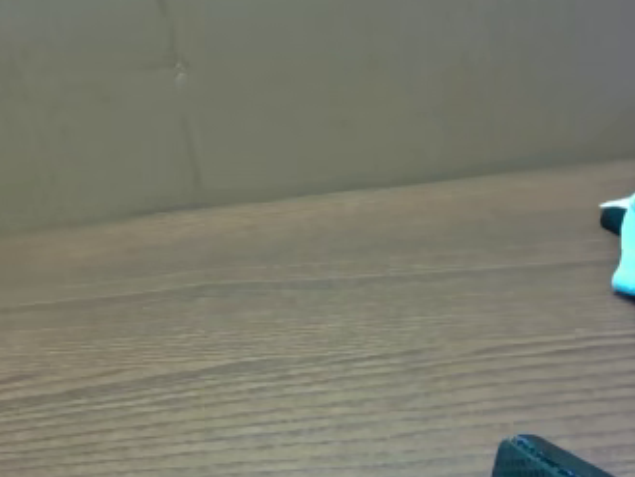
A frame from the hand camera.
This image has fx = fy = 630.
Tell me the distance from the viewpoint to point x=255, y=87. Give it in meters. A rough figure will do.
0.59 meters
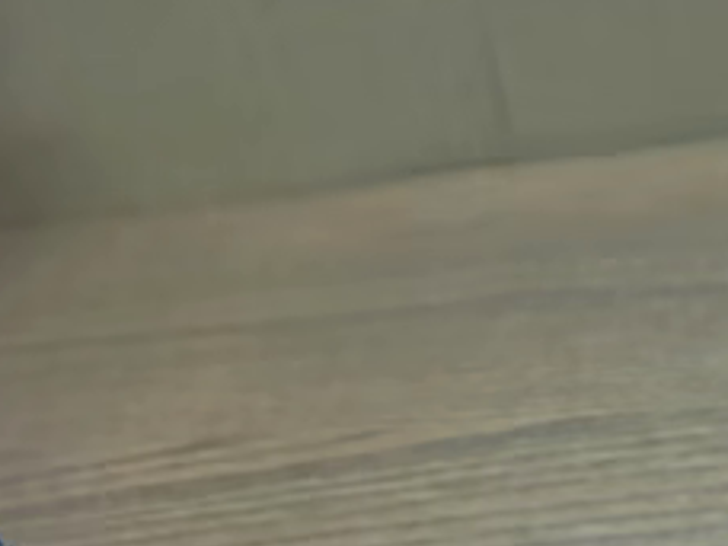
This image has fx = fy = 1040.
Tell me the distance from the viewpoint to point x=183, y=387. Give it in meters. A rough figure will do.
0.51 meters
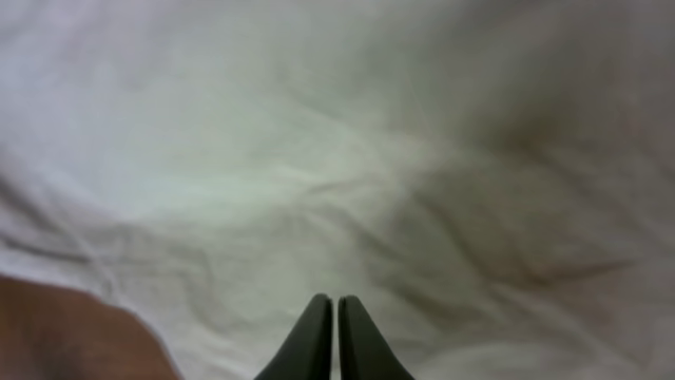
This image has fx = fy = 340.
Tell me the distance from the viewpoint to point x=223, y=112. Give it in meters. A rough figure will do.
0.19 meters
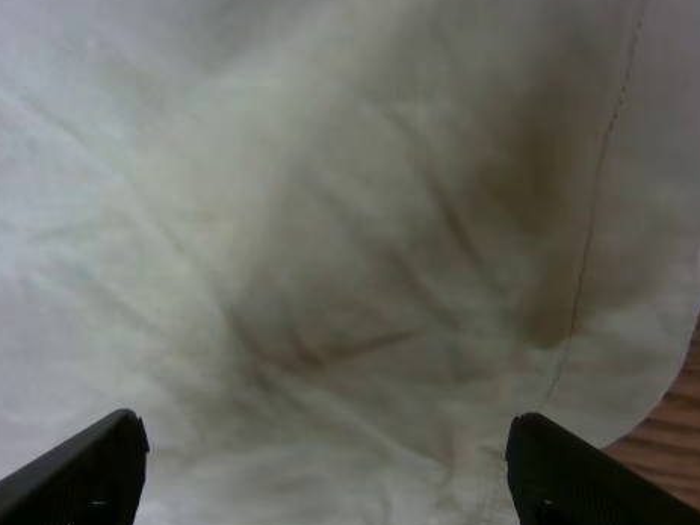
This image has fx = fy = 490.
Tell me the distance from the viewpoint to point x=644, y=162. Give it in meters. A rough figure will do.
0.13 meters
